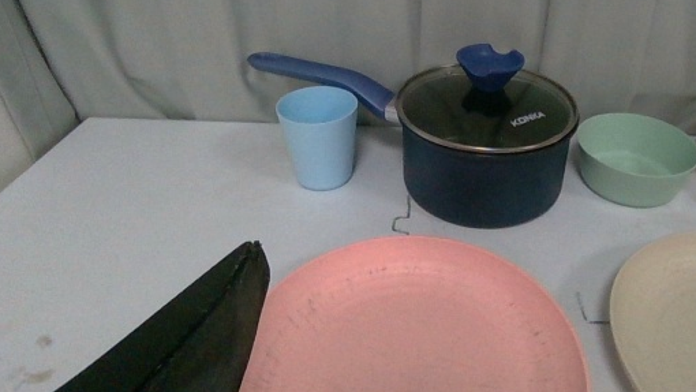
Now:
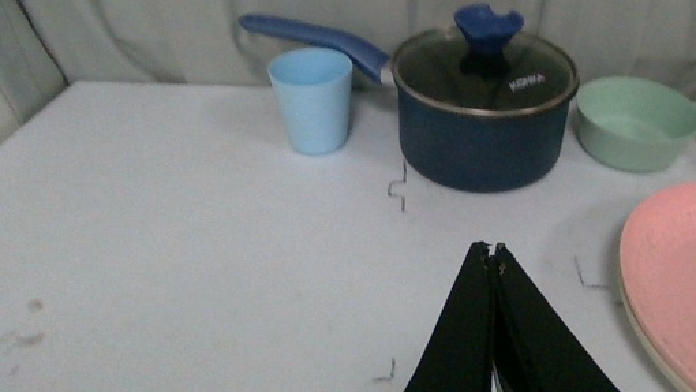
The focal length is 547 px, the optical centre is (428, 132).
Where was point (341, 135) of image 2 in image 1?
[347, 171]
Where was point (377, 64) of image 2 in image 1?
[382, 102]
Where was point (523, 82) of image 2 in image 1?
[524, 120]
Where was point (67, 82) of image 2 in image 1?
[79, 119]
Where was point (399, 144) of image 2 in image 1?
[403, 179]
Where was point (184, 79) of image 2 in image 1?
[194, 116]
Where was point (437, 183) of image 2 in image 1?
[440, 219]
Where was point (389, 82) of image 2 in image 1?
[394, 119]
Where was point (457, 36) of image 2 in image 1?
[460, 74]
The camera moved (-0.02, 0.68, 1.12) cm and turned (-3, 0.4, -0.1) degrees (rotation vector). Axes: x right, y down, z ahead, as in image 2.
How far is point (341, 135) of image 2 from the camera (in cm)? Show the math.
In image 1: (347, 171)
Lens distortion: small
Without the rotation = (347, 171) rotated by (3, -0.4, 0.1) degrees = (343, 142)
Disparity in y = 142 - 135 = 7 px, too small to triangulate
Estimated depth ≈ 53.9 cm
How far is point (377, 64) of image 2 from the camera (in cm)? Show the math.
In image 1: (382, 102)
Lens distortion: small
Without the rotation = (382, 102) rotated by (3, -0.4, 0.1) degrees = (378, 73)
Disparity in y = 73 - 64 = 9 px, too small to triangulate
Estimated depth ≈ 52.9 cm
